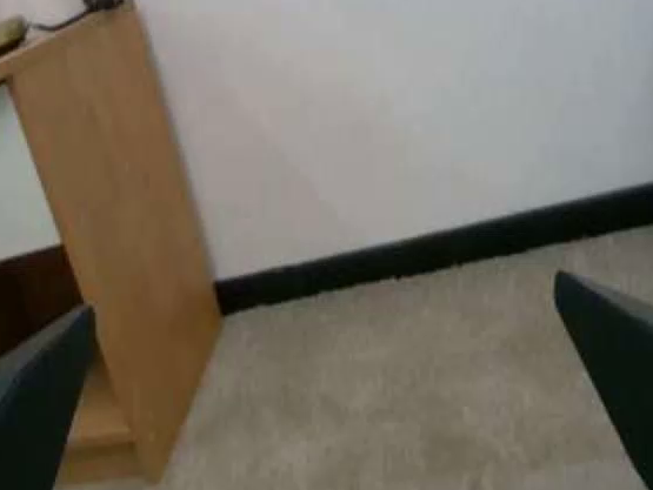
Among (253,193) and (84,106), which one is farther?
(253,193)

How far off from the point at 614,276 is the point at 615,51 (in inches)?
9.10

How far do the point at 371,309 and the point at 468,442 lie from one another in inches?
11.03

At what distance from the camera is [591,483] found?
23.33 inches

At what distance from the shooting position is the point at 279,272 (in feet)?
3.265

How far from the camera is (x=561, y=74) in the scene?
837 millimetres

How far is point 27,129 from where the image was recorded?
60.1 cm

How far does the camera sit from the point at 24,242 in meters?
0.646

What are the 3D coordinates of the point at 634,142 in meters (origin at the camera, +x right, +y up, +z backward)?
(0.436, 0.110, -0.857)

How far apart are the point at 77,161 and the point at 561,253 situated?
27.20 inches

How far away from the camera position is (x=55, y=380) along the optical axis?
10.3 cm

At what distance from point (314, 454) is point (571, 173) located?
0.492 m

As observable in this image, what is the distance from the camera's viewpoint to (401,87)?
0.869 meters

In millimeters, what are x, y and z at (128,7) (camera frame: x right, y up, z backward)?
(-292, 263, -829)

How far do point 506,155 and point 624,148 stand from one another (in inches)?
6.30

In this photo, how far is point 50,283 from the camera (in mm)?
1022

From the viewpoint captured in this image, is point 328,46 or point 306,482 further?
point 328,46

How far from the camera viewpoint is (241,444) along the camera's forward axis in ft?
2.513

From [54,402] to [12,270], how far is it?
1.061 metres

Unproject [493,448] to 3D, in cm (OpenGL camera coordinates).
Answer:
(18.2, -16.8, -65.5)
